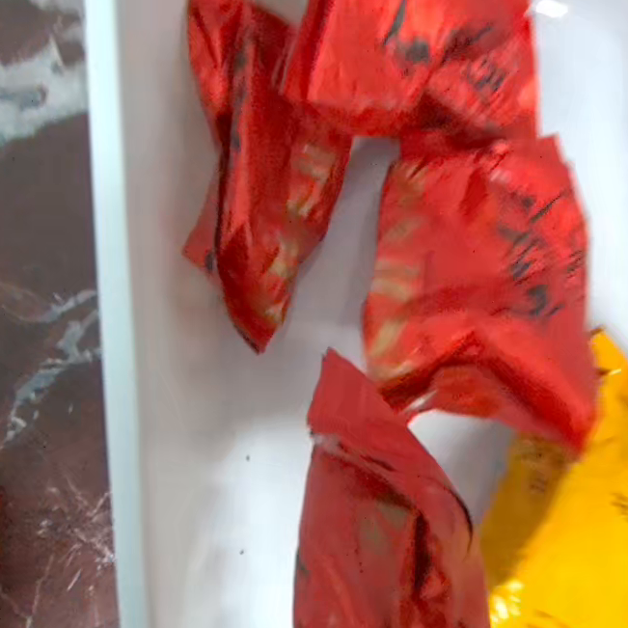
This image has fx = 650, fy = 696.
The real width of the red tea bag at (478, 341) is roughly 2.1 inches.
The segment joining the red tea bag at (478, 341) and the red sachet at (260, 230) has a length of 2.1 inches.
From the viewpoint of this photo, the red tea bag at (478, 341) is 5.7 inches away.
